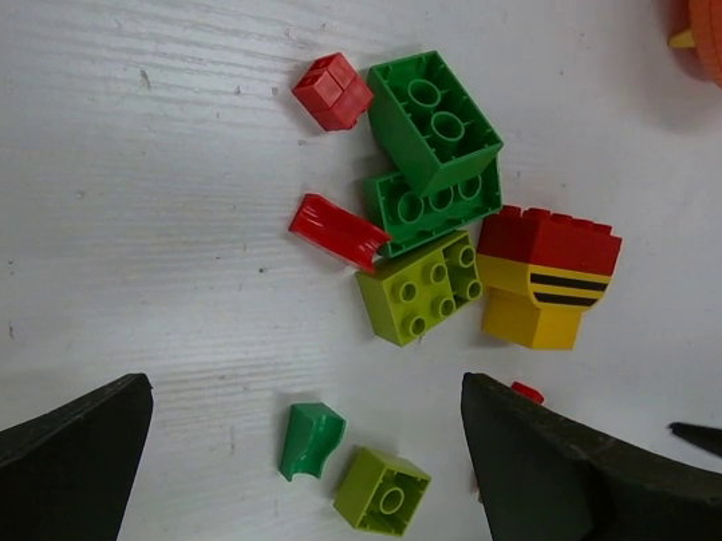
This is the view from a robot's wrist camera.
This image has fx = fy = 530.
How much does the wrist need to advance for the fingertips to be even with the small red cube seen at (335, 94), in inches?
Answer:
3.6
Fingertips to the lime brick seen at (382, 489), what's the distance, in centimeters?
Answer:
10.5
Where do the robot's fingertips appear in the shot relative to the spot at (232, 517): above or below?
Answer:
above
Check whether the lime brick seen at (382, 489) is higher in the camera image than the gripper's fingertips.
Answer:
no
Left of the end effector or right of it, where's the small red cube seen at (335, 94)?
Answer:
right
